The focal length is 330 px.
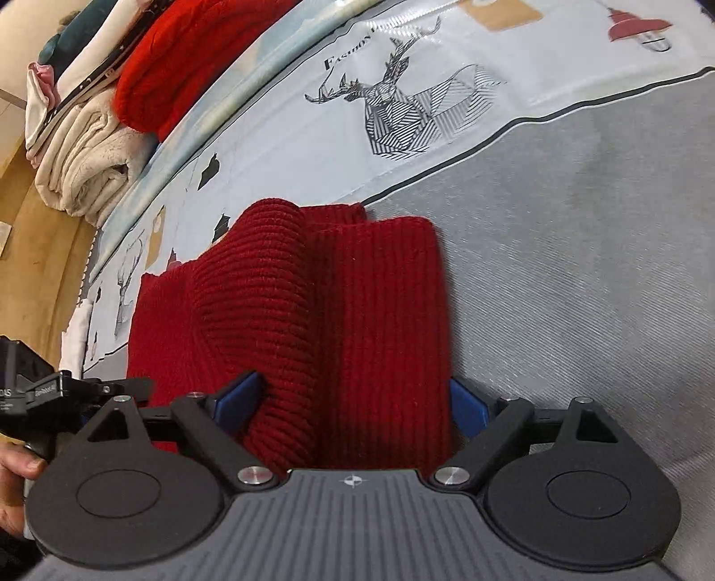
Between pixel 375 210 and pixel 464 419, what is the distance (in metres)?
0.156

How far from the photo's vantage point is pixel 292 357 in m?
0.144

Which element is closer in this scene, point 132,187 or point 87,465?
point 87,465

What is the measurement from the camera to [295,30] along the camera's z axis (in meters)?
0.453

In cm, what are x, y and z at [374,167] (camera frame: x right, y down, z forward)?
(1.4, -10.2, 24.0)

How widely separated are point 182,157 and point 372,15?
1.444ft

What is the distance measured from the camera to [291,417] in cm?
13.0

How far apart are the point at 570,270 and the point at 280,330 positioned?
0.466 ft

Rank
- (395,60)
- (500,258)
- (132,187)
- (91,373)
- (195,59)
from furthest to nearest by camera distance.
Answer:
(132,187), (91,373), (195,59), (395,60), (500,258)

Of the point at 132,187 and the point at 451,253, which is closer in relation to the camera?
the point at 451,253

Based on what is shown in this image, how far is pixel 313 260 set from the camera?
16.6 centimetres

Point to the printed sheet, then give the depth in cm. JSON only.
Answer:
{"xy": [402, 112], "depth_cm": 24.1}

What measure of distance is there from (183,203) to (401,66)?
0.398 meters

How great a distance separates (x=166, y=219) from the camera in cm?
51.5

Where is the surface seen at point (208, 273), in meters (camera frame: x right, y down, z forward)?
(-0.079, -0.016, 0.170)

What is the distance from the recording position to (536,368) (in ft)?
0.455

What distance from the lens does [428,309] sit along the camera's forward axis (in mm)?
150

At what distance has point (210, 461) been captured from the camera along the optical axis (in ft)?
0.206
